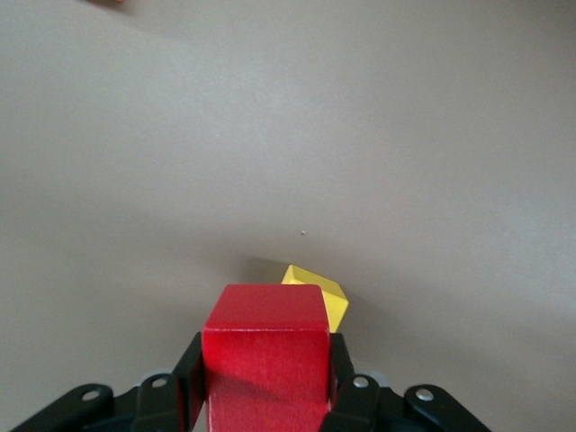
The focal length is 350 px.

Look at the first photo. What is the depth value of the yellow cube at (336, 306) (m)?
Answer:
0.276 m
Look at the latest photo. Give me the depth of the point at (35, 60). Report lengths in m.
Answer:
0.287 m
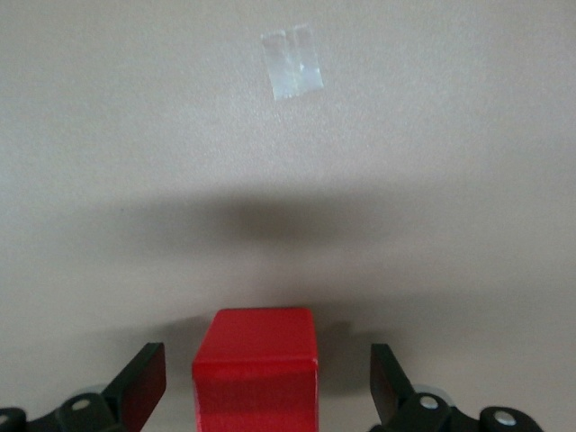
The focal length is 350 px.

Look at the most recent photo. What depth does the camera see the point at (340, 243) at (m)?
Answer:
0.174 m
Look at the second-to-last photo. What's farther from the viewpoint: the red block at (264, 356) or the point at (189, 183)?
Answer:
The point at (189, 183)
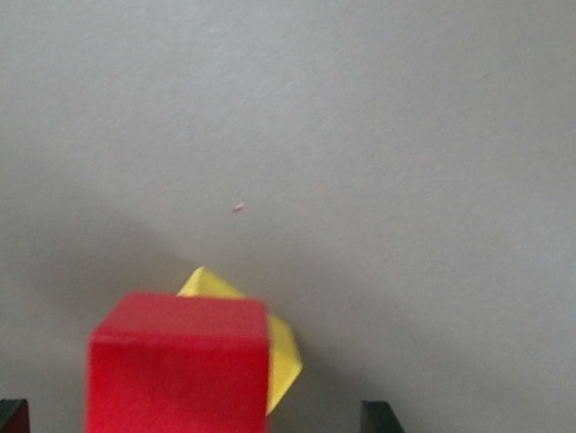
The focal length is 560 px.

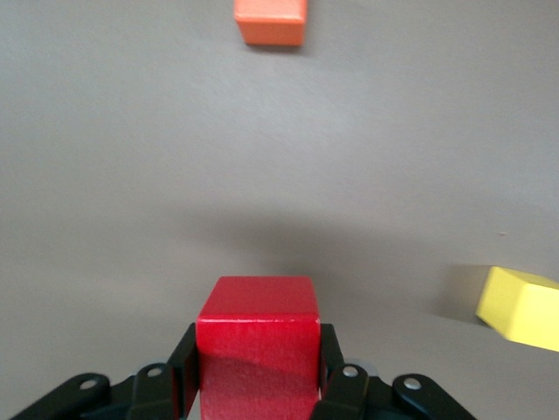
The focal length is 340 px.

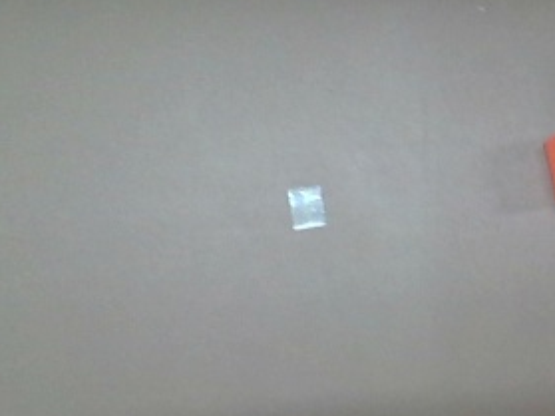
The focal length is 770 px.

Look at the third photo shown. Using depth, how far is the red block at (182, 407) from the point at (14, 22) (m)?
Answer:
0.177 m
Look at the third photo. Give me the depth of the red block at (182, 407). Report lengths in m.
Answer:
0.144 m
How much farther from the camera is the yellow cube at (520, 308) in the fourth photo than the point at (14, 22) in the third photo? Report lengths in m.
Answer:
0.040 m
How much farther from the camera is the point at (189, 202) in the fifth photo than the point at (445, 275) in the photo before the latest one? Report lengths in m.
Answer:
0.284 m
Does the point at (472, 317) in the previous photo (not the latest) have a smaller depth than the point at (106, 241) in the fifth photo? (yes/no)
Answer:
Yes
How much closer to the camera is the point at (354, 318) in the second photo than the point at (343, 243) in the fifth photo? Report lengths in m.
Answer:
0.400 m
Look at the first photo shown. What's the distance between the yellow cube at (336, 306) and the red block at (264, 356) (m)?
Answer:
0.150 m
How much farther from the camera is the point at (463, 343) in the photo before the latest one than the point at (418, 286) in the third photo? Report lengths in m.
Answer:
0.066 m
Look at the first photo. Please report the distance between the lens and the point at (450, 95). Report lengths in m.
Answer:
0.301 m
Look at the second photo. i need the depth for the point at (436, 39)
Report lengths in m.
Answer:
0.161 m
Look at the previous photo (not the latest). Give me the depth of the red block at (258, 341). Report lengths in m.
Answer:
0.135 m
